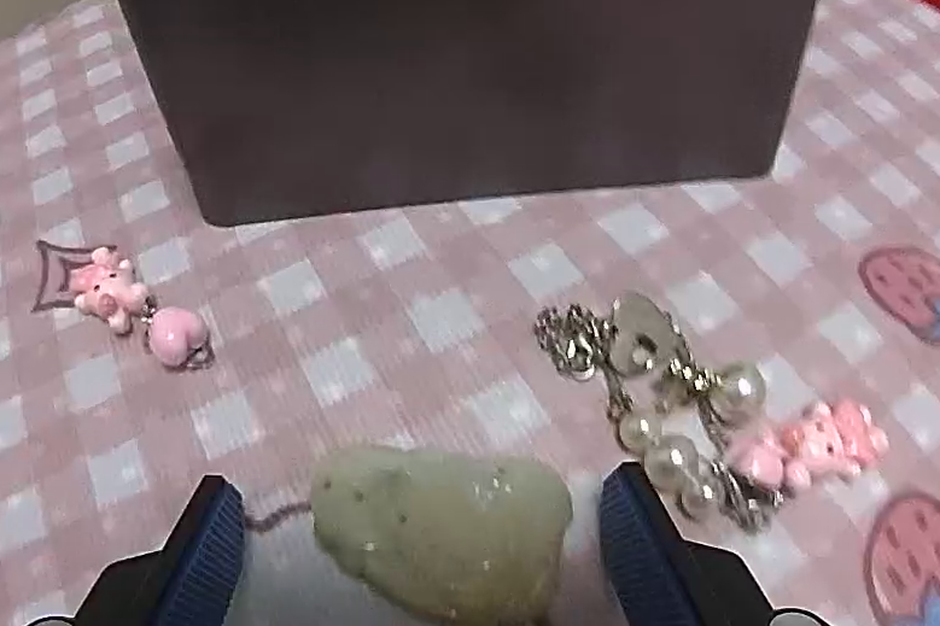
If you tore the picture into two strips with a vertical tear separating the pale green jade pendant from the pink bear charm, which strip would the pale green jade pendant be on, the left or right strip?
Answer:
right
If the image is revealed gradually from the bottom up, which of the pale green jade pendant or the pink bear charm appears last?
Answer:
the pink bear charm
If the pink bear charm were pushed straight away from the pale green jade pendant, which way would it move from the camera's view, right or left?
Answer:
left
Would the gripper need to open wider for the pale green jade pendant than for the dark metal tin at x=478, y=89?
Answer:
no
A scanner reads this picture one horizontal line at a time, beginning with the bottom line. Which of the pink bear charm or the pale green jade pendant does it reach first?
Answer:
the pale green jade pendant
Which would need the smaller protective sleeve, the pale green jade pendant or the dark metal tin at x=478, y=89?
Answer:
the pale green jade pendant
